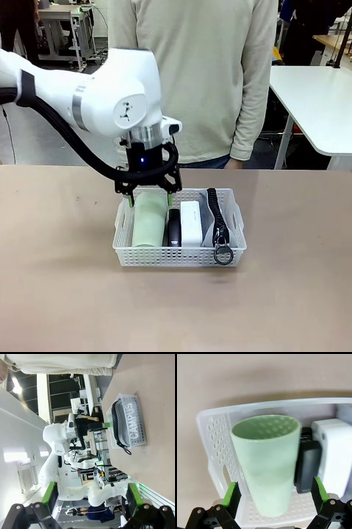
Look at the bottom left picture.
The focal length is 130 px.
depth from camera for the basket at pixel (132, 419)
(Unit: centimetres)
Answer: 49.5 cm
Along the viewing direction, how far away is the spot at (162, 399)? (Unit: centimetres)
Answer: 35.1 cm
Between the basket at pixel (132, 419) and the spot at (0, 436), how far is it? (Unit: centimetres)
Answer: 317.3 cm
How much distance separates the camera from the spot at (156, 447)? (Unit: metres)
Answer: 0.450 m
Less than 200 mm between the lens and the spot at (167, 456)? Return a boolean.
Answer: false
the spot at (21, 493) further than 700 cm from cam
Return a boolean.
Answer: false
